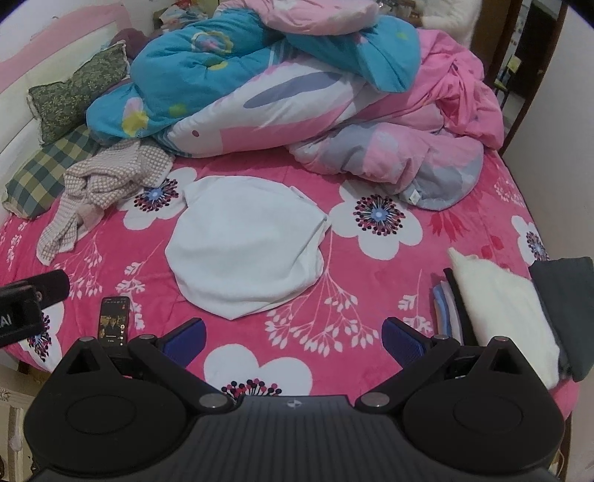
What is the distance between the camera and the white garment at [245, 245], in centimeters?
Estimated at 51.4 cm.
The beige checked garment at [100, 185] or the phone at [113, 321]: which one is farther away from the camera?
I'd go with the beige checked garment.
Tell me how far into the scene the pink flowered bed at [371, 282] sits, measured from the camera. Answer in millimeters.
Its depth is about 553 mm.
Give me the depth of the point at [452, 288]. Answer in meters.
0.457 m.
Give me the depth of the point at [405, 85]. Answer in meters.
Roughly 0.518 m.
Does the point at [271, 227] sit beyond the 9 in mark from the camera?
yes
